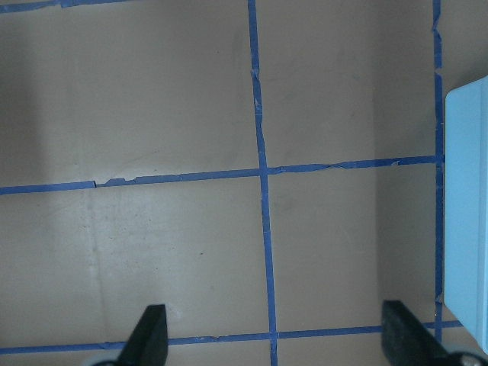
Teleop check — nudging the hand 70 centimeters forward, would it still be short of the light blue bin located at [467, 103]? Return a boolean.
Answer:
false
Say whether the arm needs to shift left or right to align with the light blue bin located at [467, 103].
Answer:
right
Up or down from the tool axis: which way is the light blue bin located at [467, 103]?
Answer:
up
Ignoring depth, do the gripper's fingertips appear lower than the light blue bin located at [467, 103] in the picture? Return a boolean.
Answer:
true
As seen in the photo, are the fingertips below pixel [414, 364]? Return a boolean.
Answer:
false
